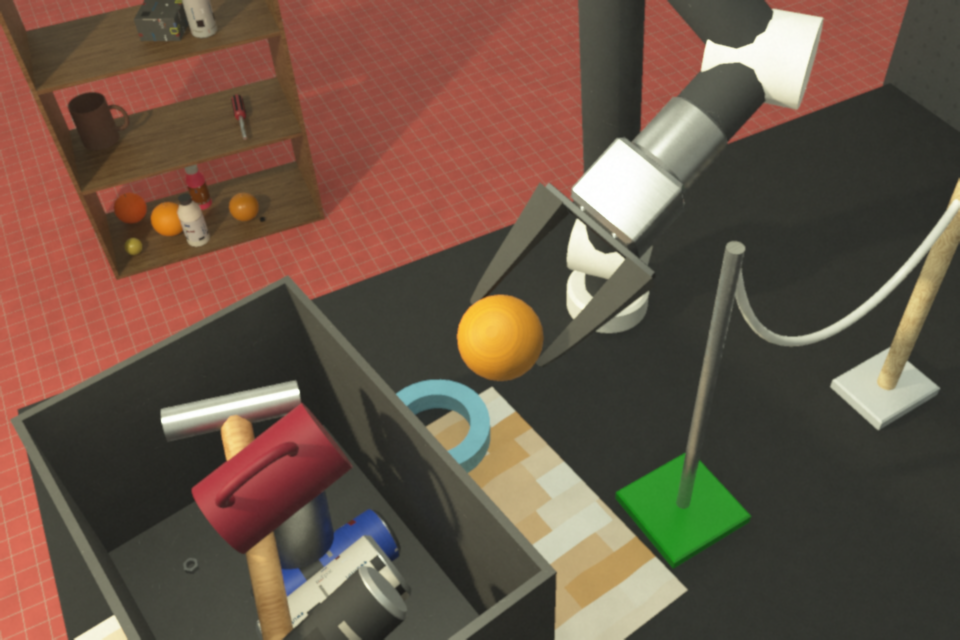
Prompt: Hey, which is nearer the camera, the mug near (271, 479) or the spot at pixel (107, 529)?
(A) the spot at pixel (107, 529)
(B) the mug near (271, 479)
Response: B

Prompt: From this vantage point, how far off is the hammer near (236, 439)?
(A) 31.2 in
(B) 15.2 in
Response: A

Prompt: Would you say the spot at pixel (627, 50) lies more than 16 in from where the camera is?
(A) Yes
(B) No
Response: A

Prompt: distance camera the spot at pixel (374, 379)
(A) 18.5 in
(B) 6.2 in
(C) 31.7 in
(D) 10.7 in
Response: C

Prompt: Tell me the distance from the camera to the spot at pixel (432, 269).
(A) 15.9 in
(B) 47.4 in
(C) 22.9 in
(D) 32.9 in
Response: B

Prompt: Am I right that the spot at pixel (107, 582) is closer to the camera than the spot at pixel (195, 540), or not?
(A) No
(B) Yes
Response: B

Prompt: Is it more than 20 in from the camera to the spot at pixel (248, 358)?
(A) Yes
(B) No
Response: A

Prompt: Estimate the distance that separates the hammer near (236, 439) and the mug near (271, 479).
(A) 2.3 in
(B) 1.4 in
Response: A

